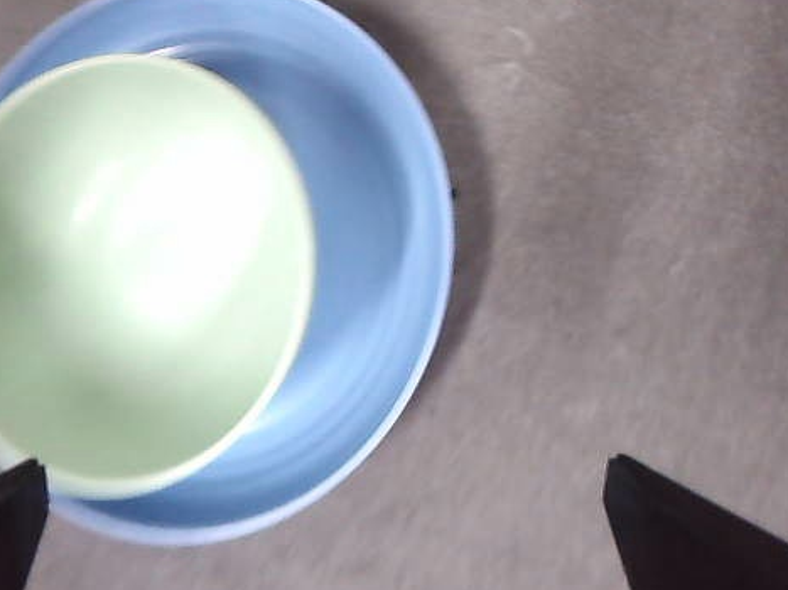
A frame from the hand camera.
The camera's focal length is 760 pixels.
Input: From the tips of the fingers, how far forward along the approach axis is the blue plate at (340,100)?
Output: 19.6 cm
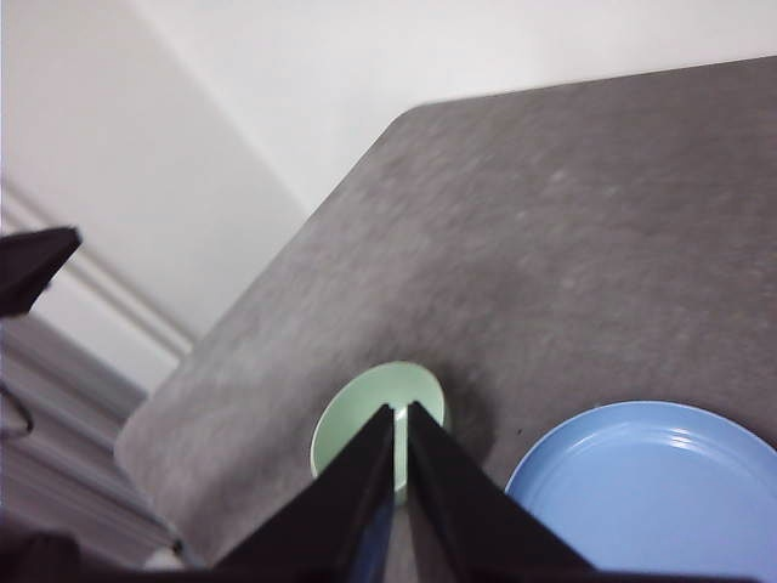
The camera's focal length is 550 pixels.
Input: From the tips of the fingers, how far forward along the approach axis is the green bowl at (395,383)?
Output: 35.8 cm
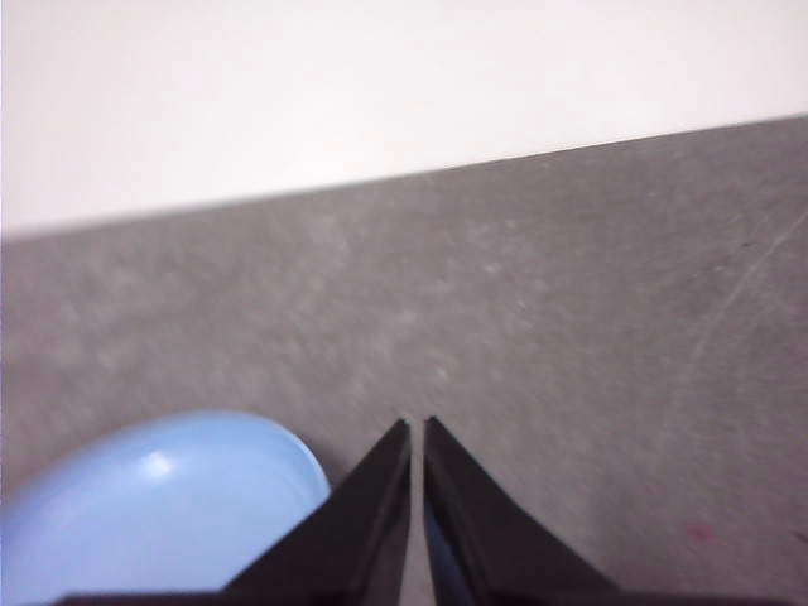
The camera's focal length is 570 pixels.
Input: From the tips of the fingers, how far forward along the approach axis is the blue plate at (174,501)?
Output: 14.9 cm
